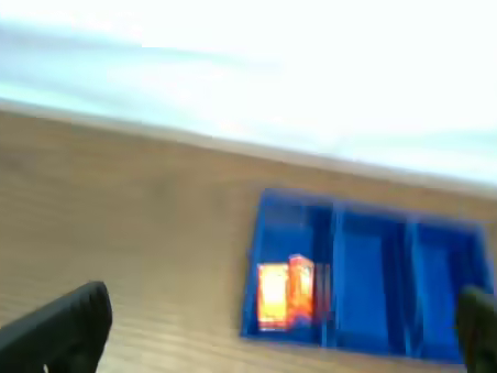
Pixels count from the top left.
<question>What width must the gripper clear to close on the orange box located at x=272, y=272?</question>
<answer>3.6 centimeters</answer>
<question>Could you estimate how far the orange box located at x=272, y=272 is from the camera?</question>
<answer>44.2 centimeters</answer>
<question>Longest visible extent of the orange box located at x=272, y=272?</question>
<answer>7.5 centimeters</answer>
